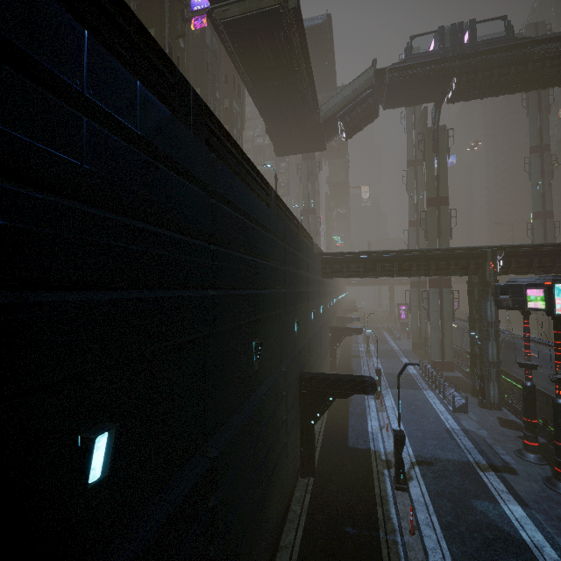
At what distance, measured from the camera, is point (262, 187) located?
1034cm

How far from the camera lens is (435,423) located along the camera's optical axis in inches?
743

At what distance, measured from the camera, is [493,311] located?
21.0 m

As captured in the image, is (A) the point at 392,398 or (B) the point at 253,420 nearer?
(B) the point at 253,420

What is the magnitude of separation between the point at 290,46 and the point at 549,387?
96.0ft

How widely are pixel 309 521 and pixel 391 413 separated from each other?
11776mm

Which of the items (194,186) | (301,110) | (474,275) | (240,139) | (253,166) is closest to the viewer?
(194,186)

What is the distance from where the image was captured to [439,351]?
30562mm

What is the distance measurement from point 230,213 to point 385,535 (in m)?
12.7

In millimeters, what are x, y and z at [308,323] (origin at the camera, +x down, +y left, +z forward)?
(2768, -1798, 18266)

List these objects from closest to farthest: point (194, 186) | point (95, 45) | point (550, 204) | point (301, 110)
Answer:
point (95, 45) → point (194, 186) → point (301, 110) → point (550, 204)

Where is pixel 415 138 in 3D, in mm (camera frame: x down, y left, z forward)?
(-21276, -20354, 42156)

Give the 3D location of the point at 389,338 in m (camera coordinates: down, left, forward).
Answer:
(10.63, -19.90, 51.16)

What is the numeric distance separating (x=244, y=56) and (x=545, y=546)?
30293 millimetres

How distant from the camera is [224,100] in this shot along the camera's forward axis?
31.4 meters

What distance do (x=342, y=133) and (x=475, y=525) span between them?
32661mm

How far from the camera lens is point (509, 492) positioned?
12.5 metres

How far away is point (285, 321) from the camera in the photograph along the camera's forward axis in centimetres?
1219

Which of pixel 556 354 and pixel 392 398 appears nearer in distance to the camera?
pixel 556 354

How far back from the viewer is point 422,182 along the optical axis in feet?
135

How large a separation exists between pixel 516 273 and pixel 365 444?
55.6 ft

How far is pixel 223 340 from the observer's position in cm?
641

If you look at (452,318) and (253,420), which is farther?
(452,318)
